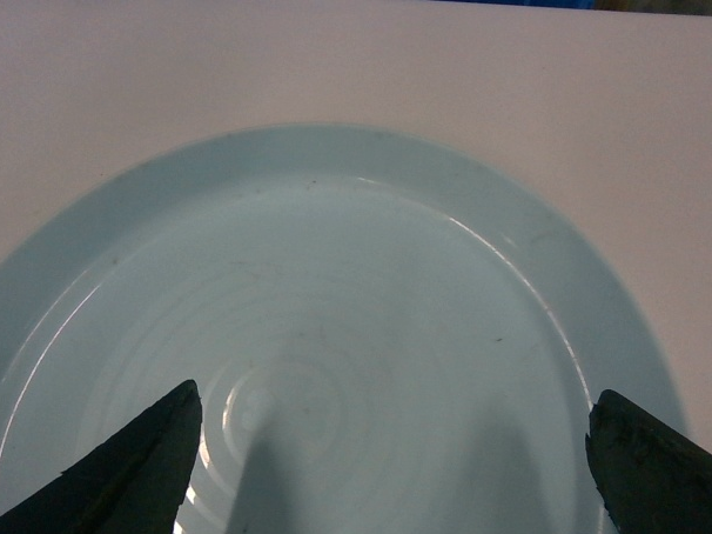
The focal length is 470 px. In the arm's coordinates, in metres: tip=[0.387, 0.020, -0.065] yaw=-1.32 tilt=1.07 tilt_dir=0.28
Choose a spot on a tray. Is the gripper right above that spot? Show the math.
Tray: at (323, 269)
Going straight down, the gripper lands at: (393, 429)
Error right in the picture ≈ -0.021 m
Error up in the picture ≈ 0.049 m
Picture right, in the arm's axes = (cos(yaw), sin(yaw)) = (cos(-1.32), sin(-1.32)) = (0.248, -0.969)
Picture up, in the arm's axes = (-sin(yaw), cos(yaw)) = (0.969, 0.248)
Move = error right × picture right + error up × picture up = -0.021 × (0.248, -0.969) + 0.049 × (0.969, 0.248) = (0.042, 0.033) m
New position = tip + move = (0.387, 0.020) + (0.042, 0.033) = (0.429, 0.053) m
Length of the move = √(0.042² + 0.033²) = 0.053 m
Lined up (within 0.02 m)? 0.053 ≥ 0.02, so no
